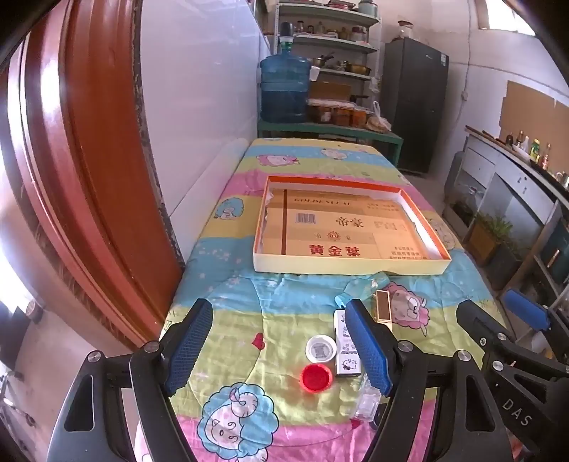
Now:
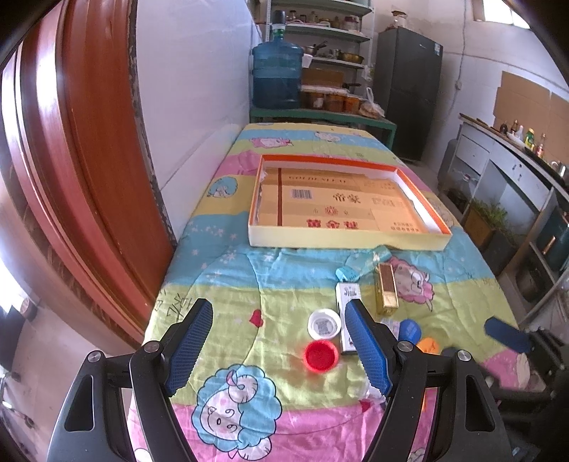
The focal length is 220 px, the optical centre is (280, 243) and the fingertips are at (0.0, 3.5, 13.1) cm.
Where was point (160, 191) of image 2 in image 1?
[169, 217]
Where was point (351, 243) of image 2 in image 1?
[351, 269]
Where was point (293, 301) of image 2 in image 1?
[293, 326]
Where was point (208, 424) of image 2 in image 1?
[212, 434]
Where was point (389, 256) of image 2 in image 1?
[387, 282]
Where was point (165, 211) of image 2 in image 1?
[174, 235]
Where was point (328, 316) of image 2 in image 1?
[325, 341]
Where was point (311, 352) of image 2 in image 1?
[307, 374]
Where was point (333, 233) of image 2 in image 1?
[334, 259]
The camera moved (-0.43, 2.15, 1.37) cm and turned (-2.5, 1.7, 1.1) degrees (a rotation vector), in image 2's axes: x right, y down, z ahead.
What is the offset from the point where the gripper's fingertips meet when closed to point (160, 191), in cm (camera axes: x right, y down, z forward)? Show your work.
Same point in image 1: (169, 217)
Lens distortion: too large to triangulate
Depth by eye ≈ 22.8 cm
Right of the camera ≈ -14.2 cm
Down from the camera ≈ -6.1 cm
Offset = (right, down, depth) - fingertips = (-14.2, -6.1, 22.8) - (0.0, 3.5, 13.1) = (-14.2, -9.6, 9.7) cm
Between the fingers? no
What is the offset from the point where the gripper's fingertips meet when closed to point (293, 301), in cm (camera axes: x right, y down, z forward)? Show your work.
Same point in image 1: (293, 326)
Lens distortion: too large to triangulate
Depth by eye ≈ 22.1 cm
Right of the camera = (x - centre x) · depth / focal length = (293 - 280) · 22.1 / 220 = 1.3 cm
Down from the camera = (y - centre y) · depth / focal length = (301 - 243) · 22.1 / 220 = 5.8 cm
Offset = (right, down, depth) - fingertips = (1.3, 5.8, 22.1) - (0.0, 3.5, 13.1) = (1.3, 2.3, 9.0) cm
Between the fingers? no
